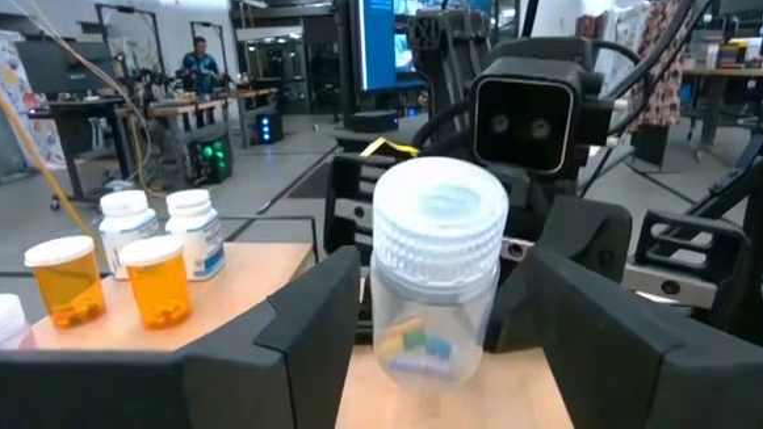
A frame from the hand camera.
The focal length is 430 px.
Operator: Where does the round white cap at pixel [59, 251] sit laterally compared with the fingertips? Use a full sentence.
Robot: For the fingers to line up with the round white cap at pixel [59, 251], the hand should shift 0.286 m left.
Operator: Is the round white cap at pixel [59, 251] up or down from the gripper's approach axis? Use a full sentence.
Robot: In the tool frame, the vertical direction toward the round white cap at pixel [59, 251] is down.
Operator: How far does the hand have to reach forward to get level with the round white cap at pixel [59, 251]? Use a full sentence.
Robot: The fingertips would come level with the round white cap at pixel [59, 251] after a forward move of 0.207 m.
